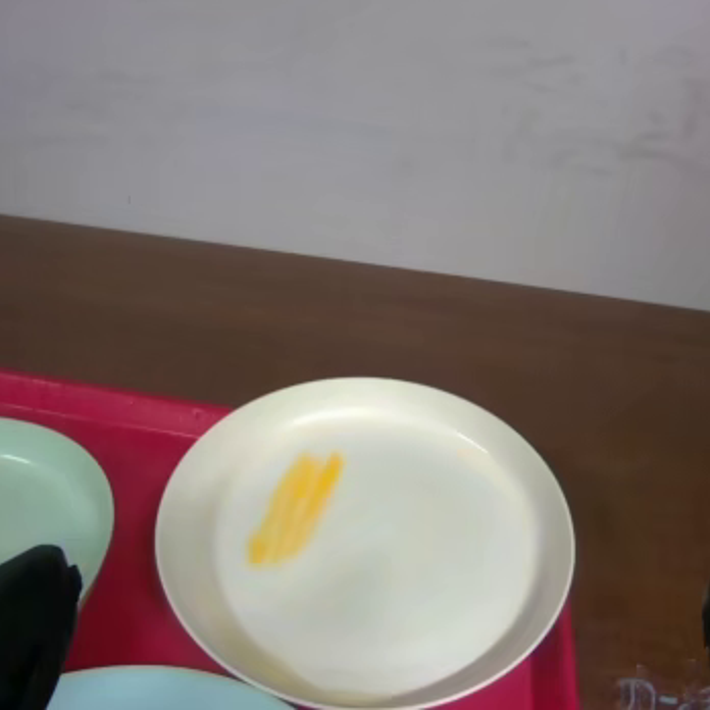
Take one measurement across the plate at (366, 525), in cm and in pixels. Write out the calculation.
Actual span ≈ 18.3 cm
Opposite edges: (158, 543), (572, 543)
Span in pixels = 572 - 158 = 414 px
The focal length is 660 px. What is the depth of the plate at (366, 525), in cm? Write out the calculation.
Distance = focal length · actual span / span in pixels = 660 · 18.3 / 414 = 29.2 cm
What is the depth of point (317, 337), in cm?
50.0
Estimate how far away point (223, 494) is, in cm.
32.1
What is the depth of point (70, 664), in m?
0.253
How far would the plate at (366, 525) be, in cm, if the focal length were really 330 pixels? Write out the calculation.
Distance = focal length · actual span / span in pixels = 330 · 18.3 / 414 = 14.6 cm
